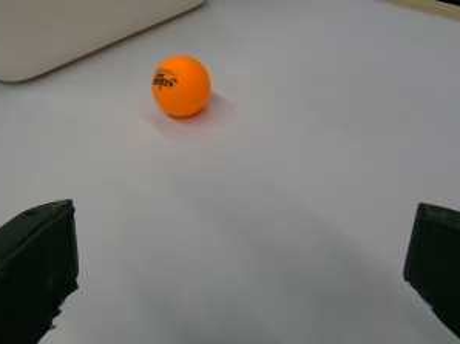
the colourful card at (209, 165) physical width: Not in the image.
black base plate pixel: Not visible.
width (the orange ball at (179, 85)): 38 millimeters.
